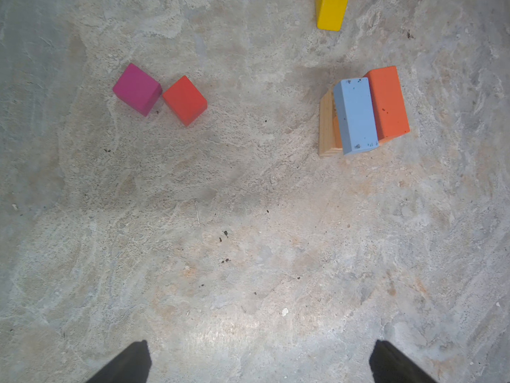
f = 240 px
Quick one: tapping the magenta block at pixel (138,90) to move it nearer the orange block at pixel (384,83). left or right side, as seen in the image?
Left.
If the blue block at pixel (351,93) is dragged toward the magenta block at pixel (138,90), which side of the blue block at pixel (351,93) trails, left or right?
Right.
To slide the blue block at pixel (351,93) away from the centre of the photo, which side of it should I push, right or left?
Left.
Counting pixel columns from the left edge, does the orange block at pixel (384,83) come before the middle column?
No.
